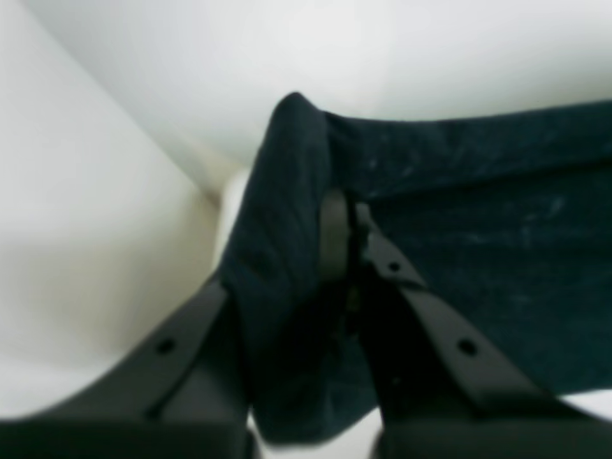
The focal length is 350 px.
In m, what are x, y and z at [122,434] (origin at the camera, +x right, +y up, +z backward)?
(-0.021, -0.024, -0.041)

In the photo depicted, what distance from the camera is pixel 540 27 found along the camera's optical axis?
0.427 m

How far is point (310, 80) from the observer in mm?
530

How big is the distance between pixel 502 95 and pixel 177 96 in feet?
1.679

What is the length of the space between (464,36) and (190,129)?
0.461m

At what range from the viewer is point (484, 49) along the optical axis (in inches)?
18.05

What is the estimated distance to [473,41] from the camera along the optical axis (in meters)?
0.453

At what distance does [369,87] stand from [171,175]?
381mm

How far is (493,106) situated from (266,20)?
1.213 ft

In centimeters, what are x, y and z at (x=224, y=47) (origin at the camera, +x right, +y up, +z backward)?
(-11.6, 26.1, -50.3)

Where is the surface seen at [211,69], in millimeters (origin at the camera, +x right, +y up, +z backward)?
(-142, 242, -534)

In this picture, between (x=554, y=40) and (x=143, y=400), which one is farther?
(x=554, y=40)

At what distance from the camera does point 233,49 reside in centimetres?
50.4

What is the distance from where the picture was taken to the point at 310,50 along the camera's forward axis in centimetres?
49.1

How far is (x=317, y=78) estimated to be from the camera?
52.6 centimetres

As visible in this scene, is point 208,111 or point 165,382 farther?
point 208,111

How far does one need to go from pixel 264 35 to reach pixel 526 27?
34.4 cm

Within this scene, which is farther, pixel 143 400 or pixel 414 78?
pixel 414 78

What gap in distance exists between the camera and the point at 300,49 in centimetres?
49.2

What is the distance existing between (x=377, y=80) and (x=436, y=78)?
85 mm

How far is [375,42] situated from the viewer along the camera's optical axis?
0.470 metres
